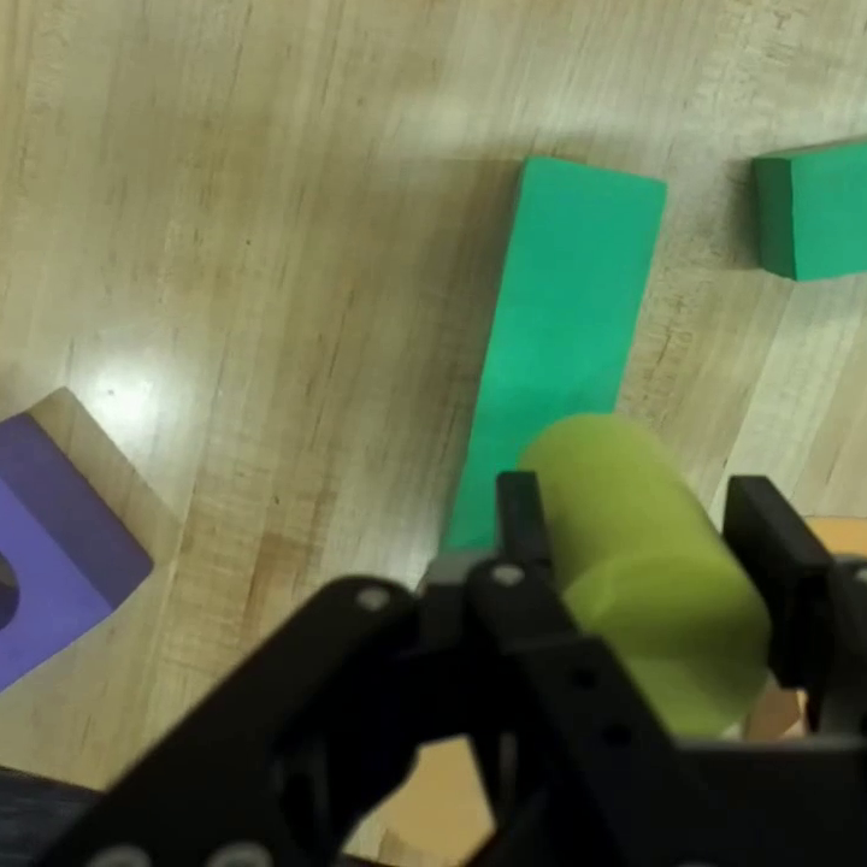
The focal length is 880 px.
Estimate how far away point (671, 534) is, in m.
0.147
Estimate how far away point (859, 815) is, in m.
0.085
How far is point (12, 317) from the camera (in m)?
0.318
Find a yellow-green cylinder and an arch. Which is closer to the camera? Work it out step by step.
Yellow-green cylinder: pixel (633, 543), depth ≈ 14.5 cm
Arch: pixel (565, 302), depth ≈ 23.0 cm
Depths: 14.5 < 23.0
Closer: yellow-green cylinder
